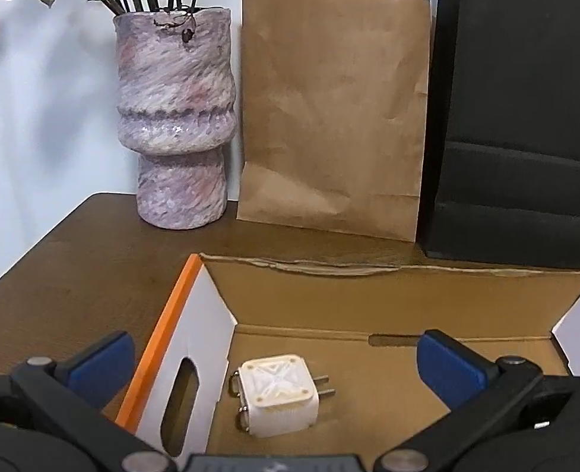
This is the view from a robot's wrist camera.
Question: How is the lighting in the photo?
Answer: Fairly even indoor light

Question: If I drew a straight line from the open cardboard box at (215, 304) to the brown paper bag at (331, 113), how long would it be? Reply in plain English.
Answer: They're about 24.9 centimetres apart.

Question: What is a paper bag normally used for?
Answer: Carrying or storing items

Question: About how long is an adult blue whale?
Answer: About 25 metres

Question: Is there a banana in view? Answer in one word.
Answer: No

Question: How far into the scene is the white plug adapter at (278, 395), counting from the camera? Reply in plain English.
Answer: It's about 25.1 centimetres away.

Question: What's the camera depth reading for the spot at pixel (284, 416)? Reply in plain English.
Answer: Depth: 24.9 centimetres.

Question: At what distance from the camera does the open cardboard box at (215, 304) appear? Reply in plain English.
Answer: The camera is 31.7 centimetres from the open cardboard box at (215, 304).

